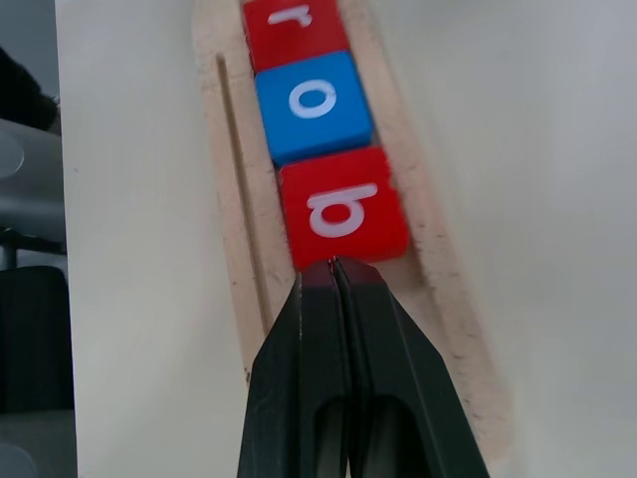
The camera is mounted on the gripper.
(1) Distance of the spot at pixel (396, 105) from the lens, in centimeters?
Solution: 12.4 cm
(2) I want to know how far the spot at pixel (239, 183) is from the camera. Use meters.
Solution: 0.126 m
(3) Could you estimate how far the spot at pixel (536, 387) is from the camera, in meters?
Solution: 0.100 m
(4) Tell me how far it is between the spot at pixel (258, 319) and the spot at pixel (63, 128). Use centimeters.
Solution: 12.0 cm
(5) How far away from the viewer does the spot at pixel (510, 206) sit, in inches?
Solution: 4.5 in
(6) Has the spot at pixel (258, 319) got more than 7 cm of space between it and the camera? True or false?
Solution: true
